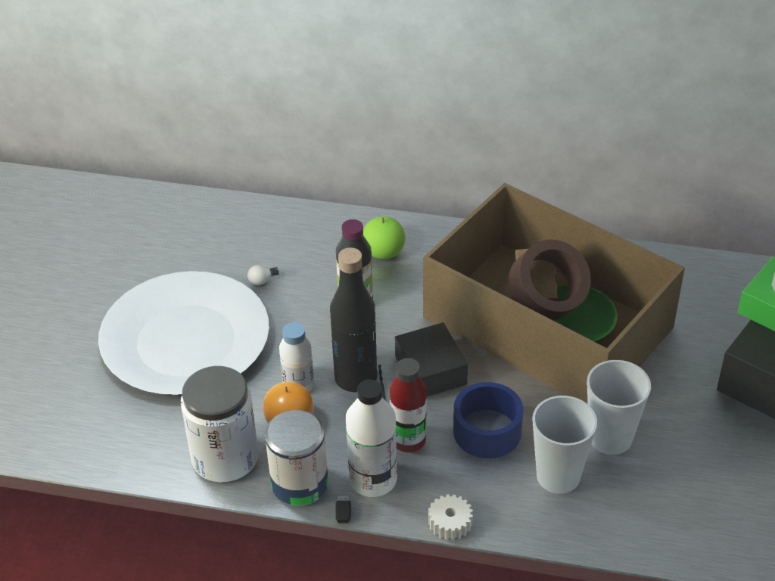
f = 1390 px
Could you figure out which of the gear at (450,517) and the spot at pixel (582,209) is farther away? The spot at pixel (582,209).
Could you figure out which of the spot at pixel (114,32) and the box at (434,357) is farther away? The spot at pixel (114,32).
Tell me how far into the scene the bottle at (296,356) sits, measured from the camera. ~1.87 meters.
